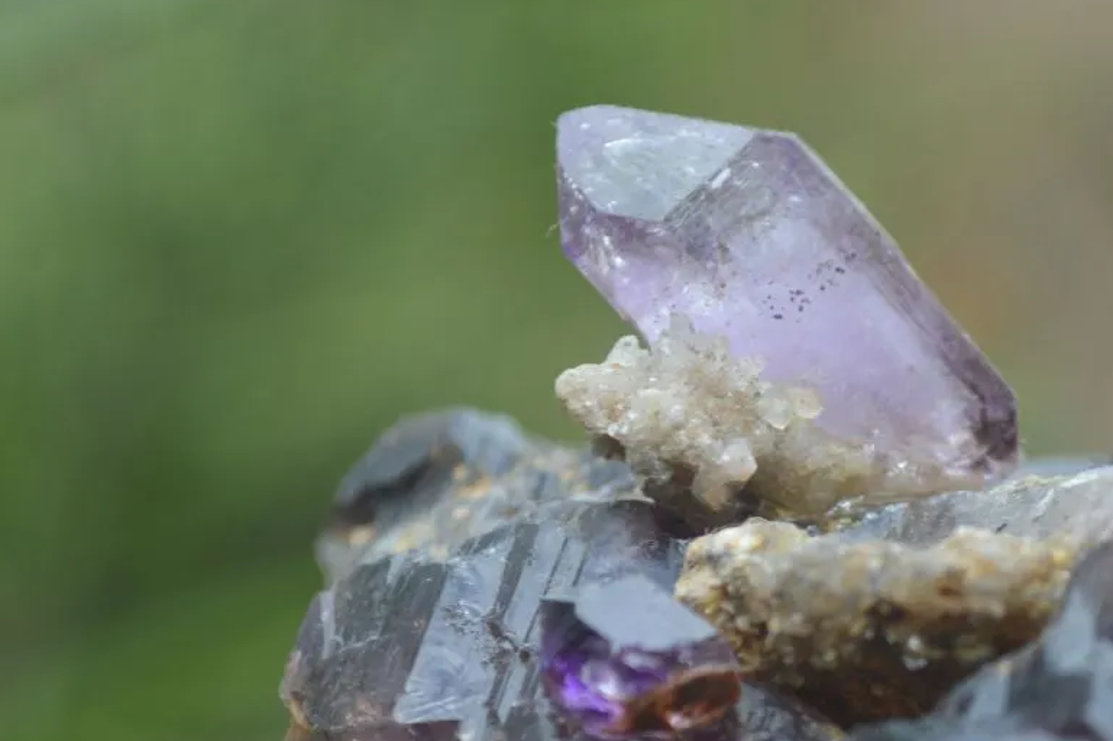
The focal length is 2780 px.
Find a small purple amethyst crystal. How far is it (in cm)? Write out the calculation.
Location: (777, 281)
Edge pixels: (560, 122), (1015, 450)
Apparent size = √((1015 − 560)² + (450 − 122)²) = 561 px
True size ≈ 3.4 cm
Distance from the camera = focal length × true size ÷ apparent size = 2780 × 3.4 ÷ 561 = 16.8 cm
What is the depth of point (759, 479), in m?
0.166
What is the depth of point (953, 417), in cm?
17.0
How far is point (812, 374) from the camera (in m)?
0.168
